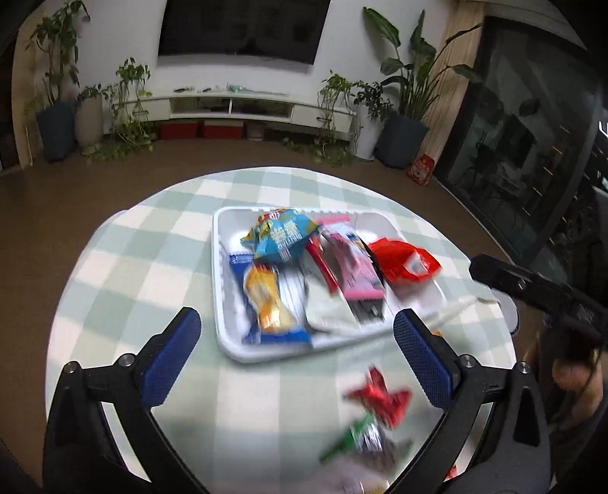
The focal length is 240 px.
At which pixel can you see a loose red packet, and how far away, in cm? column 382, row 397, 16.9 cm
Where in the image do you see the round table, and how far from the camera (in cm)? column 125, row 266, 23.0 cm
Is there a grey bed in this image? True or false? False.
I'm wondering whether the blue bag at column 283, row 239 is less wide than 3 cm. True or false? False.
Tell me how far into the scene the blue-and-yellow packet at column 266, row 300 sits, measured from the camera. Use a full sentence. From the viewpoint of this photo, the blue-and-yellow packet at column 266, row 300 is 19.9 cm away.
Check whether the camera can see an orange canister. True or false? False.
